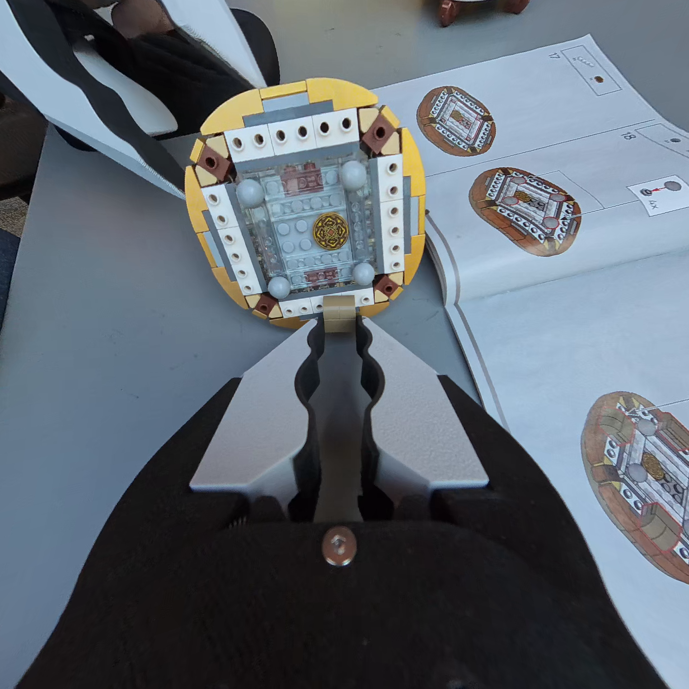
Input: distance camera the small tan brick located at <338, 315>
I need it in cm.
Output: 14 centimeters.
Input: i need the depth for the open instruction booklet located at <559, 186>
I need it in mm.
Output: The depth is 166 millimeters.
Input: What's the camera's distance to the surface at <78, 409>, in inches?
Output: Roughly 6 inches.
